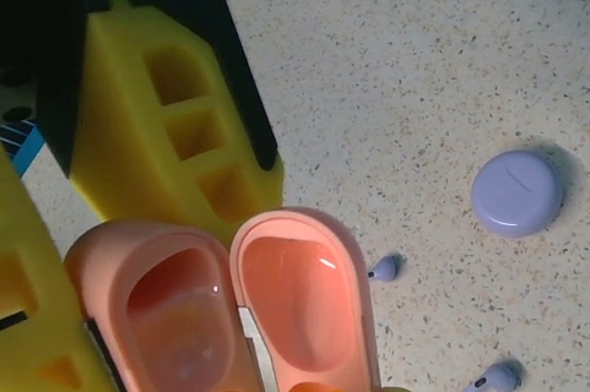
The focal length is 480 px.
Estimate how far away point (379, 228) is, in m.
0.32
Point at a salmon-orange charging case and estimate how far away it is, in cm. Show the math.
Position in the image: (162, 289)
Edges: (114, 364), (367, 277)
Apparent span = sqrt((367 - 114)^2 + (364 - 277)^2) = 268 px
True span ≈ 4.1 cm
Depth = focal length * true span / apparent span = 480 * 4.1 / 268 = 7.3 cm
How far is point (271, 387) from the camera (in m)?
0.09
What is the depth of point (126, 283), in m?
0.07
